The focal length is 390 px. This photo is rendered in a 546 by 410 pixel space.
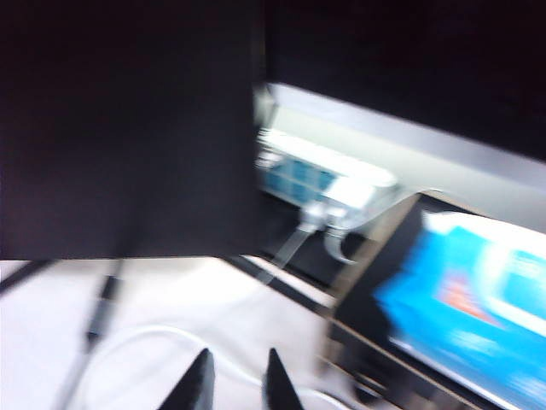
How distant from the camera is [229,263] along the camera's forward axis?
0.496 metres

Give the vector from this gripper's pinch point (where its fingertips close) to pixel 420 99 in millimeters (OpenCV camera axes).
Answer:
(97, -102, 146)

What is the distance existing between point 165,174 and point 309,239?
235mm

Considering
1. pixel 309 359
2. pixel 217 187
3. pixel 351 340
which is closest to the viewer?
pixel 351 340

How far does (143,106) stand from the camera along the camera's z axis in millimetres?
304

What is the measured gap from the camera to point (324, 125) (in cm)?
49.9

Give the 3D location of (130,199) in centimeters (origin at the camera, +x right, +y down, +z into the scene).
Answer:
(-14.3, -0.4, 37.6)

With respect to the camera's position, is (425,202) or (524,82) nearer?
(524,82)

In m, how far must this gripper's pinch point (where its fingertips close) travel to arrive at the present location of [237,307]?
0.364

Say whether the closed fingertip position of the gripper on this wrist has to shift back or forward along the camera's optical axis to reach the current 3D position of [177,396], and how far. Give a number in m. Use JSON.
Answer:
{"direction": "back", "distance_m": 0.017}

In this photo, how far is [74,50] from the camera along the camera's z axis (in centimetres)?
27.2

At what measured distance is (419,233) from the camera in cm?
37.0

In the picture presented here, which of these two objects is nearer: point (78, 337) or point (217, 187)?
point (217, 187)

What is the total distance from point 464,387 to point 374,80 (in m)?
0.218

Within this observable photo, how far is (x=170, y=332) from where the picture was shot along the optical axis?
42.3 cm

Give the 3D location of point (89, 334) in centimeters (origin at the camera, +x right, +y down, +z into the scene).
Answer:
(-19.7, 13.6, 40.8)

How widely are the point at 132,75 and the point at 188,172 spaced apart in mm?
97

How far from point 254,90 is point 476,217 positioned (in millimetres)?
207

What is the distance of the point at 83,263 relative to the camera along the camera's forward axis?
493 mm

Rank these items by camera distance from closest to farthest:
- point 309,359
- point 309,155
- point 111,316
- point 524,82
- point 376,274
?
point 524,82 < point 376,274 < point 309,359 < point 111,316 < point 309,155

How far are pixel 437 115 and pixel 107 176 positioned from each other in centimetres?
27.9

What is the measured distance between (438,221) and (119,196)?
29.1cm

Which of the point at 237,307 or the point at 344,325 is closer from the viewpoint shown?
the point at 344,325

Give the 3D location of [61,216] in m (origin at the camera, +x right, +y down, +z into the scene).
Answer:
(-0.216, 0.013, 0.390)

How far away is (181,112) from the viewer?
12.12 inches

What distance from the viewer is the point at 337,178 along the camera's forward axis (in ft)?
1.622

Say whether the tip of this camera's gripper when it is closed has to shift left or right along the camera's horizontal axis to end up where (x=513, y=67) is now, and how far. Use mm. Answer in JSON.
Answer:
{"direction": "right", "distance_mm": 133}
